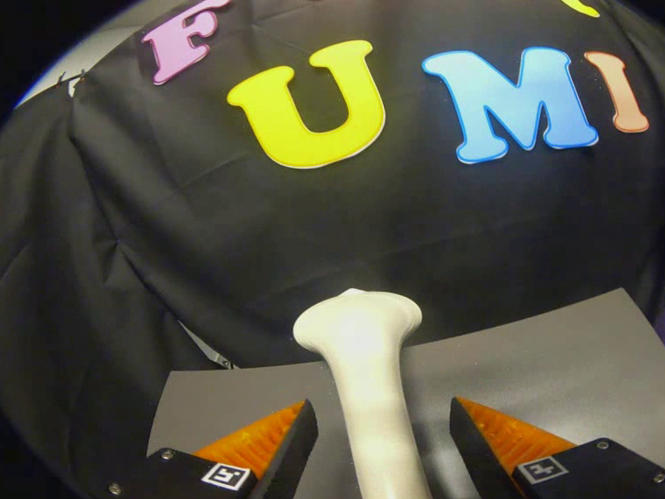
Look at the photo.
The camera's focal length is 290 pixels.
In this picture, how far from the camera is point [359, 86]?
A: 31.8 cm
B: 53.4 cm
B
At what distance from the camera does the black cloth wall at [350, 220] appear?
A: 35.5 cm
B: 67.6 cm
B
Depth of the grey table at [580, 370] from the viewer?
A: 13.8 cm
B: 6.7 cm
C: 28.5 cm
A
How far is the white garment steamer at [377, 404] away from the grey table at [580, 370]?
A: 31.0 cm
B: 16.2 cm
B
